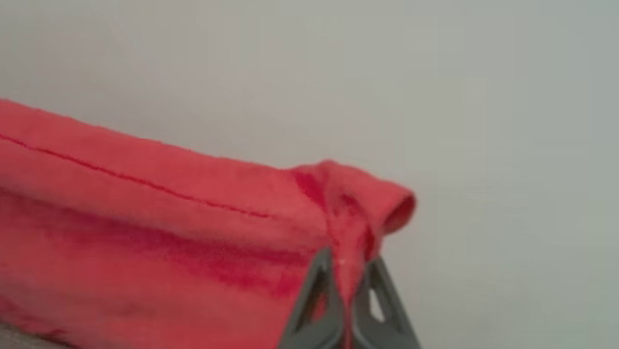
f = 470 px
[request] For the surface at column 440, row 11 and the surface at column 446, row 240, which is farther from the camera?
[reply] surface at column 446, row 240
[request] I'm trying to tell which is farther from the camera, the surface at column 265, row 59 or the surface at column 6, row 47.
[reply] surface at column 6, row 47
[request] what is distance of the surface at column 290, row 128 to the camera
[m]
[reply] 0.311
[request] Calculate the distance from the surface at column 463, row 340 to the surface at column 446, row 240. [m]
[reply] 0.089
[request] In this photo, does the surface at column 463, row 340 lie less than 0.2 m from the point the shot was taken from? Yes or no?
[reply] No.
